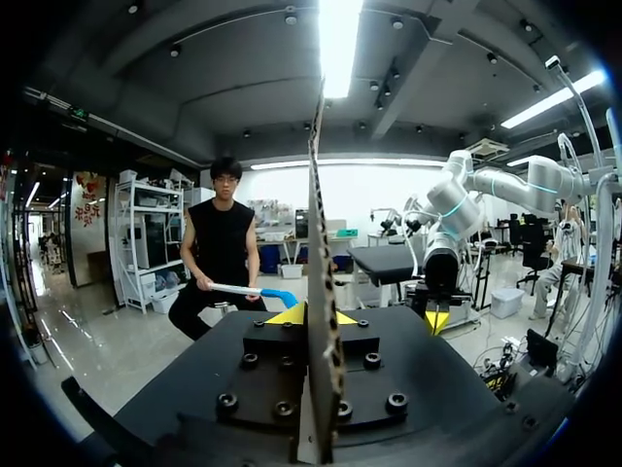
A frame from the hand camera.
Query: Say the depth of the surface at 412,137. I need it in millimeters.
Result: 4445 mm.
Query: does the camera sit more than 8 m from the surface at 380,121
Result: Nope.
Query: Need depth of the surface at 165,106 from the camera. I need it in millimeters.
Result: 2462 mm.
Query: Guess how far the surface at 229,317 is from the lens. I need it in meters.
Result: 0.640 m.
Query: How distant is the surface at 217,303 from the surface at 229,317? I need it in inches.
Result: 23.3 in.
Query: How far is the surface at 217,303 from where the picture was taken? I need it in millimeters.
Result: 1125 mm.
